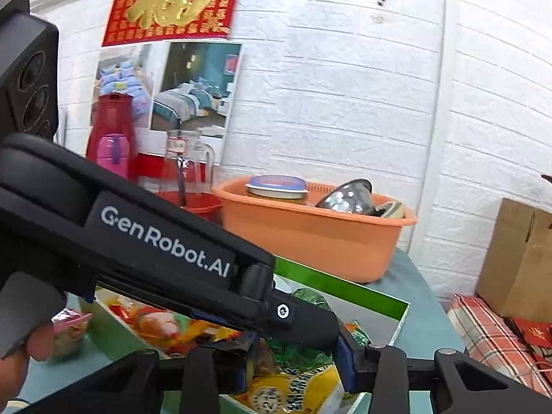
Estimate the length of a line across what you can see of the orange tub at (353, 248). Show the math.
Real span ≈ 26.6 cm
Edges: (222, 215), (394, 246)
Span in the image = √((394 − 222)² + (246 − 215)²) = 175 px
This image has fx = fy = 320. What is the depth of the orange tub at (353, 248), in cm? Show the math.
Depth = focal length × real span ÷ span in the image = 320 × 26.6 ÷ 175 = 48.6 cm
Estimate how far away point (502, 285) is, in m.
0.595
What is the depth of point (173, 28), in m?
0.563
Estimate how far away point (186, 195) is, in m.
0.633
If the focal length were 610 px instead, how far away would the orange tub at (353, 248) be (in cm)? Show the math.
Depth = focal length × real span ÷ span in the image = 610 × 26.6 ÷ 175 = 92.7 cm
